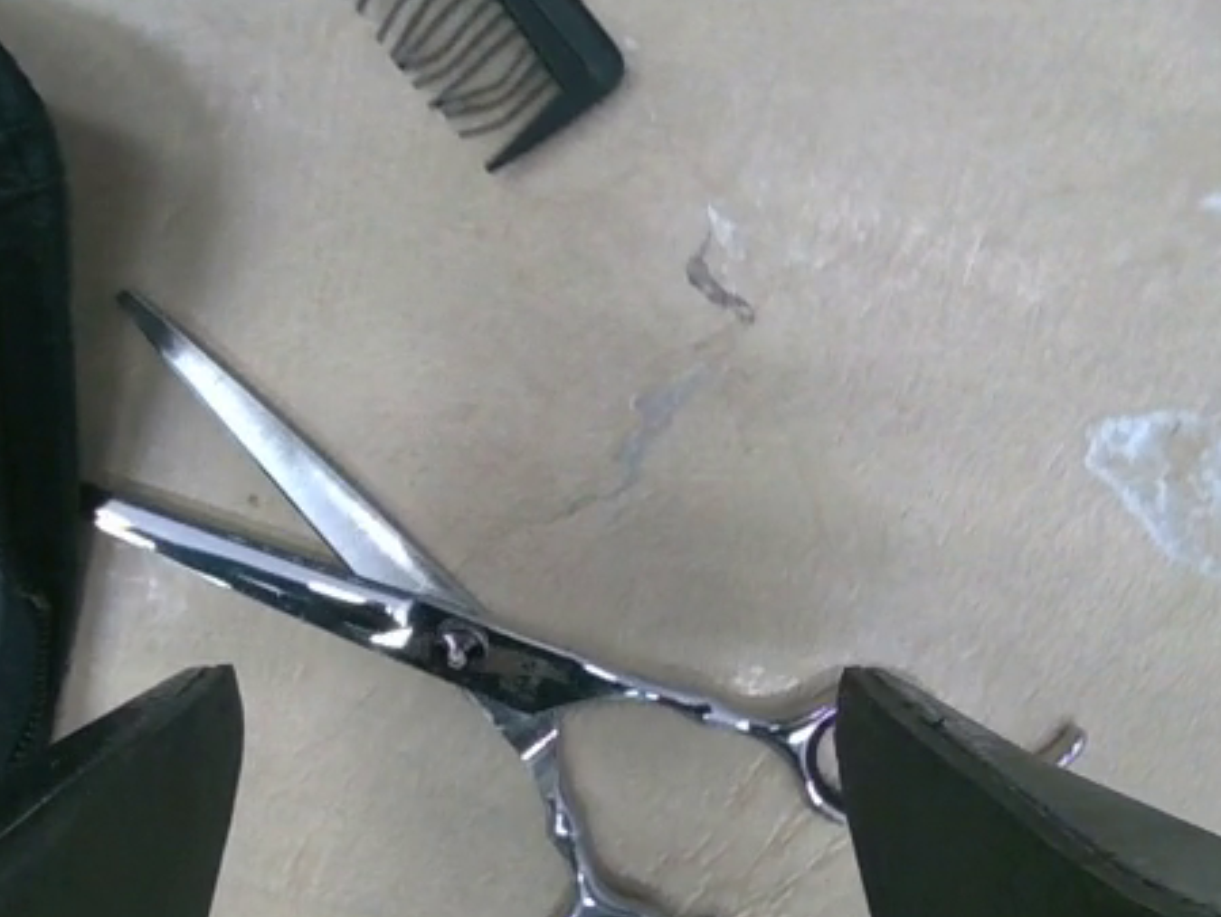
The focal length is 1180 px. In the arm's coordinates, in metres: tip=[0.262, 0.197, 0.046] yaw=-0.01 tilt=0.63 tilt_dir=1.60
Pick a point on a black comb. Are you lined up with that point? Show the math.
Black comb: at (495, 39)
Spot straight below the gripper: (548, 622)
Gap right in the picture ≈ -0.007 m
Gap up in the picture ≈ 0.085 m
Picture right, in the arm's axes = (cos(yaw), sin(yaw)) = (cos(-0.01), sin(-0.01)) = (1.000, -0.010)
Picture up, in the arm's axes = (-sin(yaw), cos(yaw)) = (0.010, 1.000)
Move = gap right * picture right + gap up * picture up = -0.007 * (1.000, -0.010) + 0.085 * (0.010, 1.000) = (-0.006, 0.085) m
Goal = tip + move = (0.262, 0.197) + (-0.006, 0.085) = (0.256, 0.282) m
Distance to move = sqrt((-0.006)^2 + 0.085^2) = 0.085 m
Lined up (within 0.02 m)? 0.085 >= 0.02, so no
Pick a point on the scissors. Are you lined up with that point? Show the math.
Scissors: at (392, 603)
Spot straight below the gripper: (548, 622)
Gap right in the picture ≈ -0.024 m
Gap up in the picture ≈ 0.004 m
Picture right, in the arm's axes = (cos(yaw), sin(yaw)) = (cos(-0.01), sin(-0.01)) = (1.000, -0.010)
Picture up, in the arm's axes = (-sin(yaw), cos(yaw)) = (0.010, 1.000)
Move = gap right * picture right + gap up * picture up = -0.024 * (1.000, -0.010) + 0.004 * (0.010, 1.000) = (-0.024, 0.004) m
Goal = tip + move = (0.262, 0.197) + (-0.024, 0.004) = (0.238, 0.201) m
Distance to move = sqrt((-0.024)^2 + 0.004^2) = 0.024 m
Lined up (within 0.02 m)? 0.024 >= 0.02, so no
